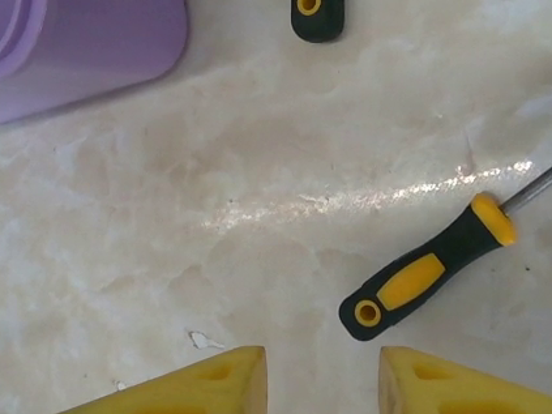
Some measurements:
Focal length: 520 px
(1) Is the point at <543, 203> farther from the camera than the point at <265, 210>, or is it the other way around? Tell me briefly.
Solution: Probably the point at <265, 210>.
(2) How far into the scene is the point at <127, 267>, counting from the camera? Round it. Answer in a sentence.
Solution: That's 9 inches.
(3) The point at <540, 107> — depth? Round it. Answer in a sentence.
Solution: It's roughly 6 inches from the lens.
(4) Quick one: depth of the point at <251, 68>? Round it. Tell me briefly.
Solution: Roughly 7 inches.
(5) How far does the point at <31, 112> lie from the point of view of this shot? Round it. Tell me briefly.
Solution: Looks like 9 inches.
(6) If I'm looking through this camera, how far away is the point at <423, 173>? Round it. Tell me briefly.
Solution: Maybe 6 inches.
